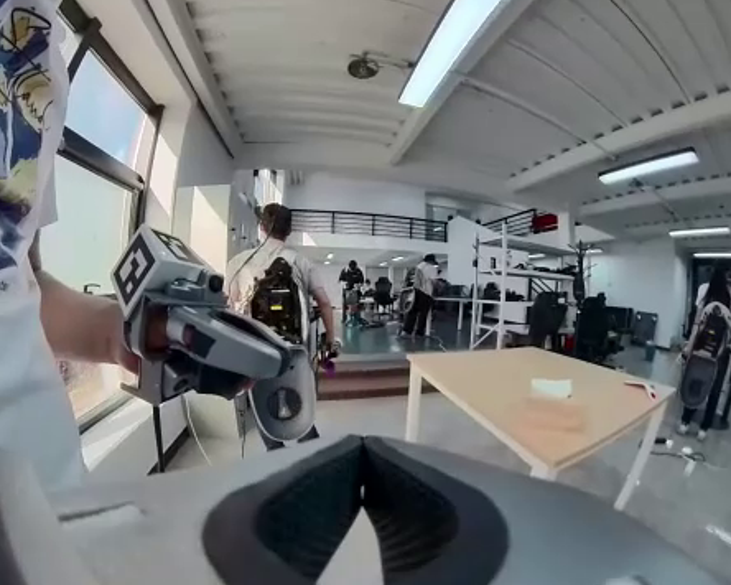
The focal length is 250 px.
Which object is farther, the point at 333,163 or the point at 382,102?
the point at 333,163

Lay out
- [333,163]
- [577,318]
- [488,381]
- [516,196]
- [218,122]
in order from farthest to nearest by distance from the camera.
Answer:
[516,196]
[333,163]
[577,318]
[218,122]
[488,381]

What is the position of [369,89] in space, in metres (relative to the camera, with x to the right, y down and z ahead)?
(0.035, -1.778, 1.857)

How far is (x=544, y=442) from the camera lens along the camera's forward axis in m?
0.492

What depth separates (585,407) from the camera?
2.077 feet

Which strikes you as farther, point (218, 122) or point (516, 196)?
point (516, 196)

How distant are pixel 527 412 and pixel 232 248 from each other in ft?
6.144

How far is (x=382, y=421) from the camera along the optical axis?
78.77 inches

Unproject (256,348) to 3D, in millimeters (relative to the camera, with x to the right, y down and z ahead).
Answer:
(-86, 43, 182)

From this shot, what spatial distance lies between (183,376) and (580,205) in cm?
557.8

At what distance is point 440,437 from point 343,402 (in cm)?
101.4

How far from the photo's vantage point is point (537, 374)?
1018 millimetres

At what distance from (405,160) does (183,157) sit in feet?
8.031

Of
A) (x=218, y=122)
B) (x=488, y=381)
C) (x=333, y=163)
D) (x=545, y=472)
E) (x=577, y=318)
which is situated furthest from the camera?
(x=333, y=163)

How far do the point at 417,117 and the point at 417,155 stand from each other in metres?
1.007

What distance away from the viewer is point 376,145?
2.829m

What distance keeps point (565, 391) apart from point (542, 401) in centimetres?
9.3

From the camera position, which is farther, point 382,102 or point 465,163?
point 465,163

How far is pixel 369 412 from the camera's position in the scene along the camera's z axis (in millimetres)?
2140

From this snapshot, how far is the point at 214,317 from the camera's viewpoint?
0.204m

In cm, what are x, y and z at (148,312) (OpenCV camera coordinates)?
(-17.9, 1.3, 16.6)

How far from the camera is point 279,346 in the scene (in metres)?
0.201

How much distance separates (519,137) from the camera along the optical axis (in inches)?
90.32
